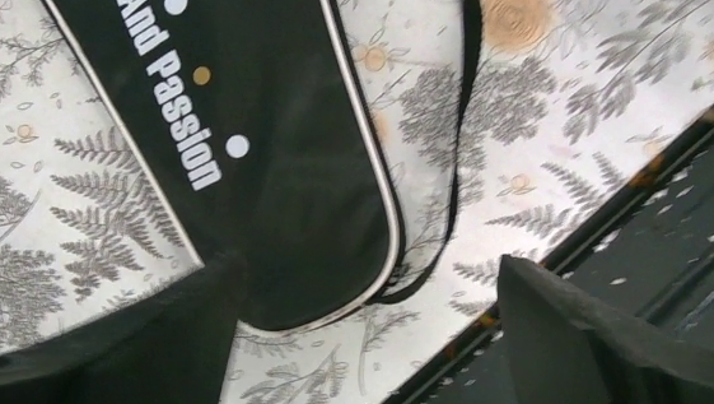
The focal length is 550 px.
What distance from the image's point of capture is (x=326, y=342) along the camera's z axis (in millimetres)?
292

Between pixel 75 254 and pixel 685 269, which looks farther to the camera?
pixel 75 254

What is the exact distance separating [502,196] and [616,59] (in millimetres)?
97

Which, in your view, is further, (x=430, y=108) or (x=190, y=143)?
(x=430, y=108)

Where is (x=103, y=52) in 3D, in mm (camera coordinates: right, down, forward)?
(-128, -76, 281)

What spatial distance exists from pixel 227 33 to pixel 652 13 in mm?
224

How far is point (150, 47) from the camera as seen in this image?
0.27 m

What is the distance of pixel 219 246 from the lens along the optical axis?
0.27 meters

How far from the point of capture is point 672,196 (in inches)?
11.08

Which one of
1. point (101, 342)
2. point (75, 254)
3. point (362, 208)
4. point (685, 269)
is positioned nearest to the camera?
point (101, 342)

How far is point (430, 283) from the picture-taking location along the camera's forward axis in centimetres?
28.9

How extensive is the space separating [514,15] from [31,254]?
295mm

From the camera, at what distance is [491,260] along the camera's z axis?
28.8cm

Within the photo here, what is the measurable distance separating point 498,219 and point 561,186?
3.8cm

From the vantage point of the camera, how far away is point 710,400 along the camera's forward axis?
0.181 ft

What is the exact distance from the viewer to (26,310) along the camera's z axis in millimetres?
304

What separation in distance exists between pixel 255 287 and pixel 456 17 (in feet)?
0.58

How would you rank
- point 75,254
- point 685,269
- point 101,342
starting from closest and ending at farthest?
point 101,342, point 685,269, point 75,254

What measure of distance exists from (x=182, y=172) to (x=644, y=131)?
240 mm

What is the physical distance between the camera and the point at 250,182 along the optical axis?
0.26 m

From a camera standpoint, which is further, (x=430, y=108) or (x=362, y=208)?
(x=430, y=108)

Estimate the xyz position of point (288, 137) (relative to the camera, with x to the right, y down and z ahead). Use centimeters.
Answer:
(-3.2, -3.1, 26.2)

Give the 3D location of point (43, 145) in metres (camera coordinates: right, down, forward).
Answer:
(-0.173, -0.031, 0.308)
